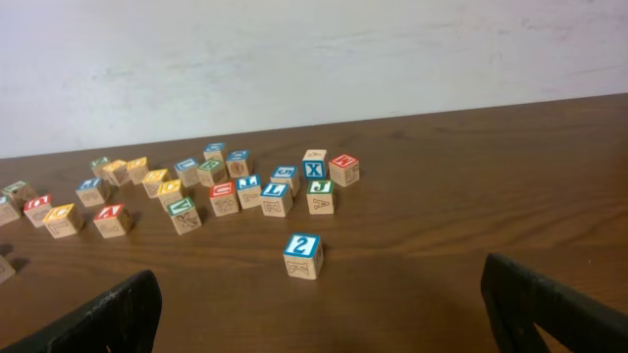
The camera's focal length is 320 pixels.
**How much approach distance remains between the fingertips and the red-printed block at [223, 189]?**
Approx. 28.8 cm.

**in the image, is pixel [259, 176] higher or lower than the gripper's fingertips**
In the image, pixel [259, 176] appears higher than the gripper's fingertips.

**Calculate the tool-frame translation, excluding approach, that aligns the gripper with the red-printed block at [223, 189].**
The gripper should go 11.3 cm left and 11.4 cm down.

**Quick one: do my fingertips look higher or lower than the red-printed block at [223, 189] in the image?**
The fingertips are lower in the image.

